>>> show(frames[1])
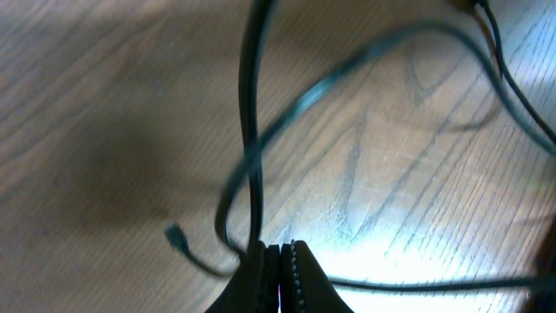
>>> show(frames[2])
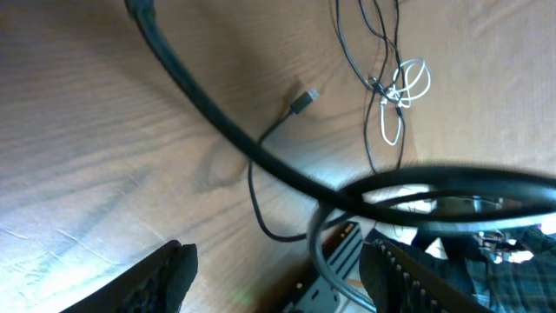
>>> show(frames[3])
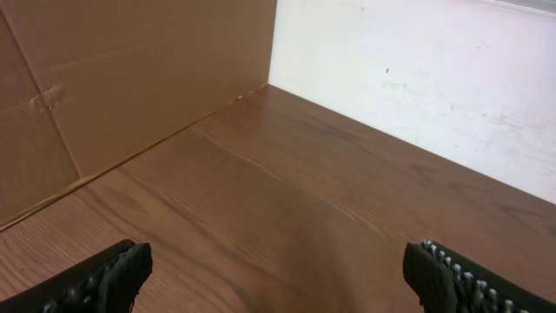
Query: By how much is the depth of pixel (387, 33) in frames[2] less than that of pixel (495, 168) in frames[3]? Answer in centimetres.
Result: 10.5 centimetres
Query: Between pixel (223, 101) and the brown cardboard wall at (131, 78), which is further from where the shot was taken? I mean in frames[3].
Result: Pixel (223, 101)
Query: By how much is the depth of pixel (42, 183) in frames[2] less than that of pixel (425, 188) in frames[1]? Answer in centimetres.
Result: 5.9 centimetres
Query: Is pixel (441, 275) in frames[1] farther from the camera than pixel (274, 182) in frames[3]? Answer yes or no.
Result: No
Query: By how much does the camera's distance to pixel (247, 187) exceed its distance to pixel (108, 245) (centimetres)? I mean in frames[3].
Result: 12.9 centimetres
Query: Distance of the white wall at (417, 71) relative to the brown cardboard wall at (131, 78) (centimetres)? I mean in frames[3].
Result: 62.8 centimetres
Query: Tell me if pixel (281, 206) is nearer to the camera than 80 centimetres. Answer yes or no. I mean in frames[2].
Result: Yes
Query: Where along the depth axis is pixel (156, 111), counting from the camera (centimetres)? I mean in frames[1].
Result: 22.4 centimetres
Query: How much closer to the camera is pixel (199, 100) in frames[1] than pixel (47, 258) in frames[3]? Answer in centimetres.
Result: 18.7 centimetres
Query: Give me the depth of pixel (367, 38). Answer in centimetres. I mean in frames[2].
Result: 51.5 centimetres
